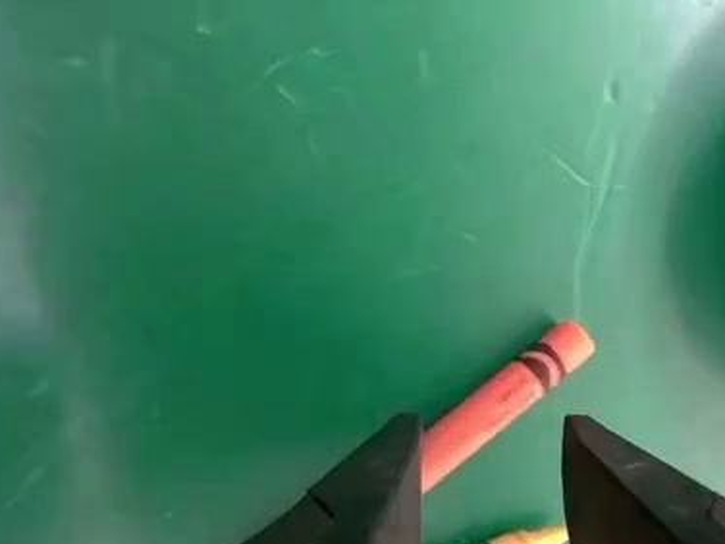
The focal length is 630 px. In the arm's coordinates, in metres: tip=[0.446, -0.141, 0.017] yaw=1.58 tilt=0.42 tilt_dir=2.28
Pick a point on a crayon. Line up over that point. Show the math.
Crayon: pixel (463, 431)
Spot straight below the gripper: (481, 434)
Error right in the image ≈ -0.003 m
Error up in the image ≈ 0.001 m
Image right, in the arm's axes = (cos(yaw), sin(yaw)) = (cos(1.58), sin(1.58)) = (-0.009, 1.000)
Image up, in the arm's axes = (-sin(yaw), cos(yaw)) = (-1.000, -0.009)
Move = error right × image right + error up × image up = -0.003 × (-0.009, 1.000) + 0.001 × (-1.000, -0.009) = (-0.001, -0.003) m
Goal = tip + move = (0.446, -0.141) + (-0.001, -0.003) = (0.445, -0.144) m
Distance to move = √((-0.001)² + (-0.003)²) = 0.003 m
Lined up before the move (within 0.02 m)? 0.003 < 0.02, so yes
